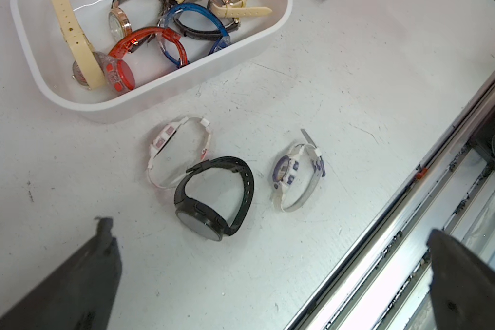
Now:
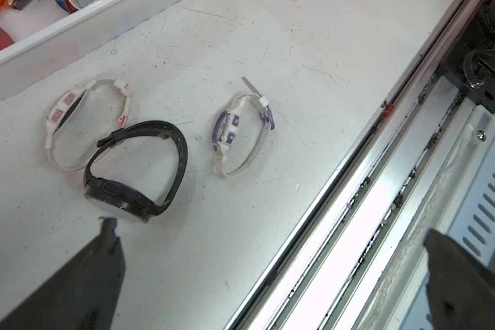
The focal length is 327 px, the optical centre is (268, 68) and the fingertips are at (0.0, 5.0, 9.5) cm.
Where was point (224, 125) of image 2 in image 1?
[286, 168]
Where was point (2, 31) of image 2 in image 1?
[128, 67]
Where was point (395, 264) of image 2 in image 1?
[421, 313]
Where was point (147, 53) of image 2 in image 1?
[224, 98]
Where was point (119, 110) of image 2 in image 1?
[200, 143]
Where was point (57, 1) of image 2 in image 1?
[160, 46]
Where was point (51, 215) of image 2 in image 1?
[142, 222]
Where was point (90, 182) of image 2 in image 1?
[185, 200]
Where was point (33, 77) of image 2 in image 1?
[140, 108]
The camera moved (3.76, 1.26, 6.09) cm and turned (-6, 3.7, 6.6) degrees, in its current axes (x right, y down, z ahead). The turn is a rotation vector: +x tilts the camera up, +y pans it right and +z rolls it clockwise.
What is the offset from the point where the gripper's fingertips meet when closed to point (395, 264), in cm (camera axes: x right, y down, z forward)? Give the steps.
Match in image 1: (421, 313)
Lens distortion: small, but non-square pixels can throw off triangulation
Depth by eye ≈ 25.6 cm
Right of the camera ≈ 9.9 cm
Down from the camera ≈ 14.4 cm
Offset = (right, down, depth) − fingertips = (9.9, 14.4, 25.6) − (0.0, 5.0, 9.5) = (9.9, 9.4, 16.1) cm
Between the fingers? no
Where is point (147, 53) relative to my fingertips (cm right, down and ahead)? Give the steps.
Match in image 1: (224, 98)
Lens distortion: small
Without the rotation = (224, 98) rotated by (6, -3.7, -6.6) degrees = (204, 70)
Shift in x = 204 − 147 = 57 px
Pixels from centre = 204 − 268 = -64 px
Depth = (focal length × move right − pixels from centre × move ahead) / shift = (327 × 3.76 − (-64) × 6.09) / 57 = (1229.52 − (-389.76)) / 57 = 1619.28 / 57 = 28.4 cm
Right of the camera = (x − centre x) × depth / focal length = (147 − 268) × 28.4 / 327 = -10.5 cm
Down from the camera = (y − centre y) × depth / focal length = (53 − 68) × 28.4 / 327 = -1.3 cm
Offset = (right, down, depth) − fingertips = (-10.5, -1.3, 28.4) − (0.0, 5.0, 9.5) = (-10.5, -6.3, 18.9) cm
Between the fingers? no
